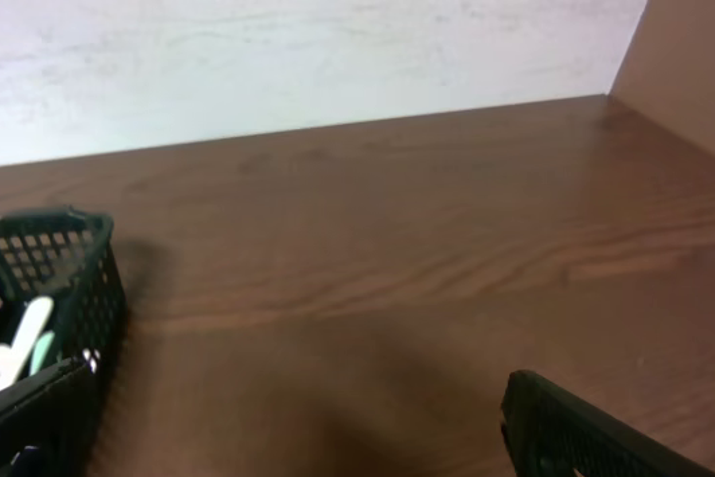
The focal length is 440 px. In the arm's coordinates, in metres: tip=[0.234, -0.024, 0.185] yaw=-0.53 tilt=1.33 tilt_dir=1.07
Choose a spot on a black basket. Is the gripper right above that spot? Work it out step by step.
Black basket: at (38, 254)
Where the gripper would land: below the image
Error right in the image ≈ -0.232 m
Error up in the image ≈ 0.220 m
Image right, in the arm's axes = (cos(yaw), sin(yaw)) = (cos(-0.53), sin(-0.53)) = (0.863, -0.506)
Image up, in the arm's axes = (-sin(yaw), cos(yaw)) = (0.506, 0.863)
Move = error right × image right + error up × image up = -0.232 × (0.863, -0.506) + 0.220 × (0.506, 0.863) = (-0.089, 0.307) m
Target = tip + move = (0.234, -0.024) + (-0.089, 0.307) = (0.145, 0.283) m
Distance to move = √((-0.089)² + 0.307²) = 0.320 m
Lined up (within 0.02 m)? 0.320 ≥ 0.02, so no
